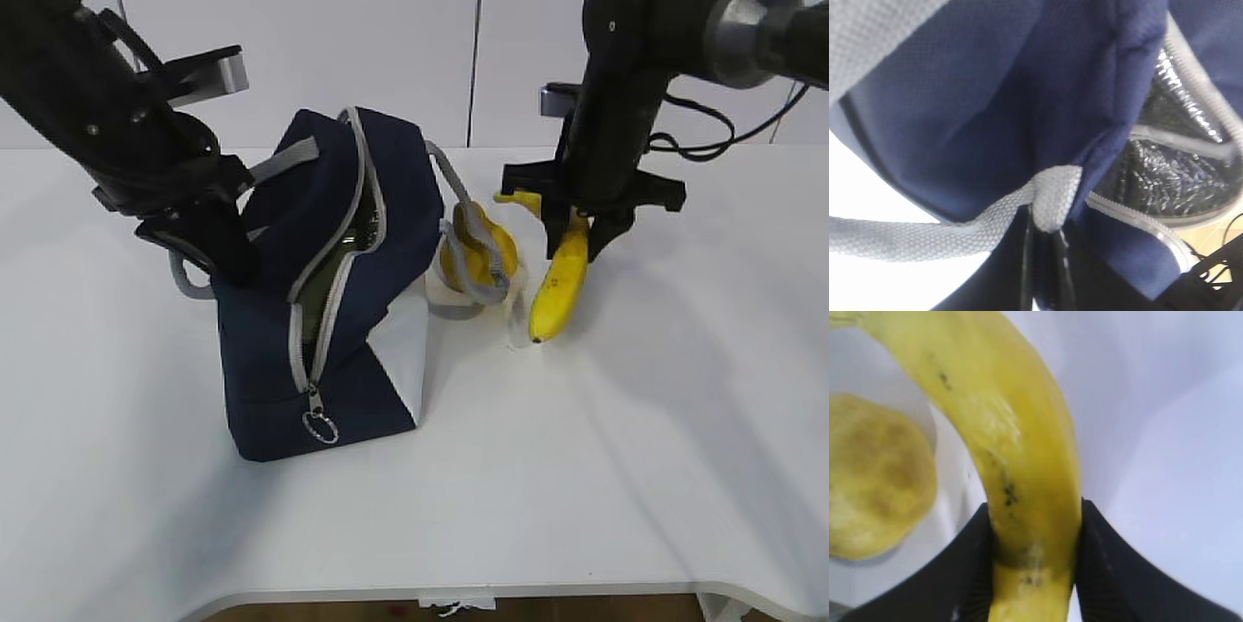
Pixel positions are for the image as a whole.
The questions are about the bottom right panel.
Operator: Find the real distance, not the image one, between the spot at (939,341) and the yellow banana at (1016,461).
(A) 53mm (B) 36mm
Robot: (B) 36mm
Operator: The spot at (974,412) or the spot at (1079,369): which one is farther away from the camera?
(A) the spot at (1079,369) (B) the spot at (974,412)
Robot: (A) the spot at (1079,369)
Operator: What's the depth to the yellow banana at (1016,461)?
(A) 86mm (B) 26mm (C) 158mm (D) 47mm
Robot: (A) 86mm
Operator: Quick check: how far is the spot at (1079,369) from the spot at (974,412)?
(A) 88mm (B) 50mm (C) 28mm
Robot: (A) 88mm
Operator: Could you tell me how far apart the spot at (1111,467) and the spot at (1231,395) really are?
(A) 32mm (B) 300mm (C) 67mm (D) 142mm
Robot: (C) 67mm
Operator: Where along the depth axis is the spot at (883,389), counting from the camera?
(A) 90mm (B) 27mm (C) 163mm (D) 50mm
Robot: (C) 163mm
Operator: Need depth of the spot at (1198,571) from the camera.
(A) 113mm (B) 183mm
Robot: (B) 183mm
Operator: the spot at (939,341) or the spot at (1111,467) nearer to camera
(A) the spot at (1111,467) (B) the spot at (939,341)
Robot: (B) the spot at (939,341)
